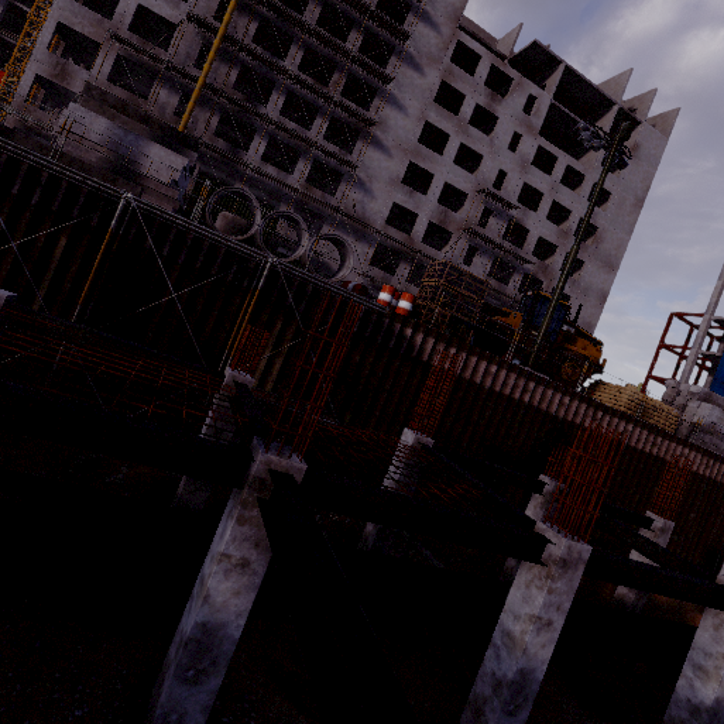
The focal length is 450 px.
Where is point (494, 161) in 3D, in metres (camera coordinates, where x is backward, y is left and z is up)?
(-42.93, -12.74, 19.60)

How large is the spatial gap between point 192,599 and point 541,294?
21.0 metres

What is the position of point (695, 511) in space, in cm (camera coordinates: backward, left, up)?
(-2343, -1623, -717)

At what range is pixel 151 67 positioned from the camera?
103ft

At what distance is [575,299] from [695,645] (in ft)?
146

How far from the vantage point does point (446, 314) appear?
17.6 meters

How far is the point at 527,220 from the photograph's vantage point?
149 feet

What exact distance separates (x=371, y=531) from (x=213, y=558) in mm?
7213

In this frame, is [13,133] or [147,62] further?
[147,62]

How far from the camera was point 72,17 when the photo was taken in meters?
29.3

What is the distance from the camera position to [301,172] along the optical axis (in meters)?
36.5

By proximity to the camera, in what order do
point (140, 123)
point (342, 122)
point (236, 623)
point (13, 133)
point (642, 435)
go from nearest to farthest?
point (236, 623) < point (13, 133) < point (140, 123) < point (642, 435) < point (342, 122)

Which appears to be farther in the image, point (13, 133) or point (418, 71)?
point (418, 71)

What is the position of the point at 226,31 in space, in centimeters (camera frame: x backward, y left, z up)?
(-3134, 1009, 2459)

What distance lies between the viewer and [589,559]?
26.1 ft

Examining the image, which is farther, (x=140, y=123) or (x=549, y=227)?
(x=549, y=227)

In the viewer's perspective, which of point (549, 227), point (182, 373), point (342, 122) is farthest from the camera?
point (549, 227)

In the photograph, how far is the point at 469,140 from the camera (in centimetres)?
4161

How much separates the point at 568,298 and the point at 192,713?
52047 mm

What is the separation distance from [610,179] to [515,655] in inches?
2095

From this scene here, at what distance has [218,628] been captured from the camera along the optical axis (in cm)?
554

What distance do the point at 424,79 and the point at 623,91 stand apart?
23.7m

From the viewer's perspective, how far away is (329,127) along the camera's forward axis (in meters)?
40.4
